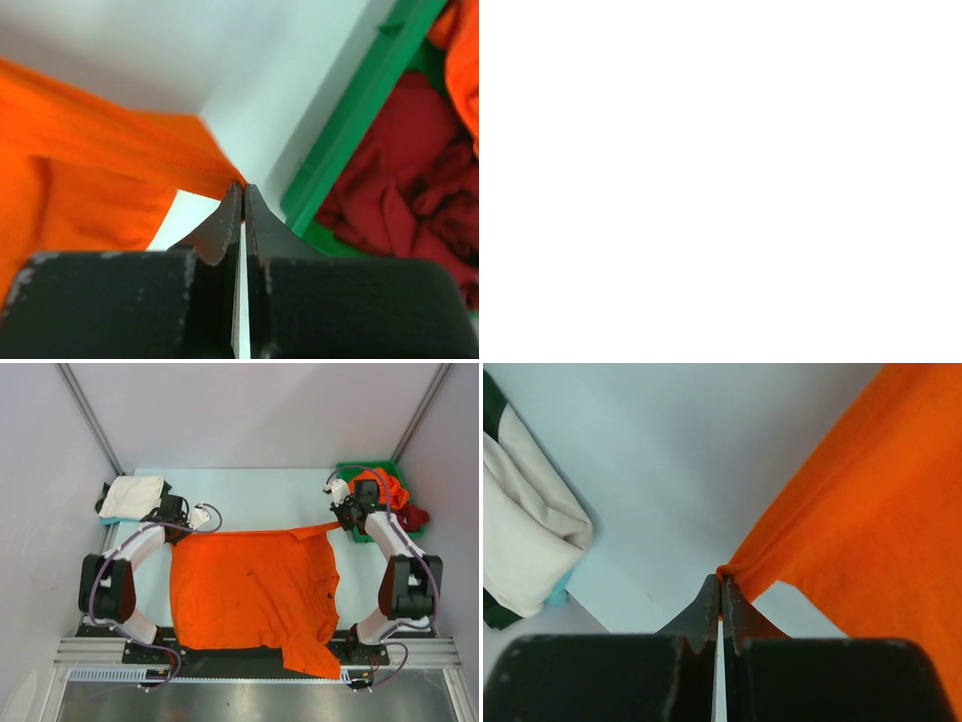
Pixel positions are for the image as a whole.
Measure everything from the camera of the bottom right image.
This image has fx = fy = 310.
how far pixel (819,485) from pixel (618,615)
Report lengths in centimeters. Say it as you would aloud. twenty-eight centimetres
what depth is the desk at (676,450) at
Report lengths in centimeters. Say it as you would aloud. twenty-two centimetres
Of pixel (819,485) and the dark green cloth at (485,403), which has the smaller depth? pixel (819,485)
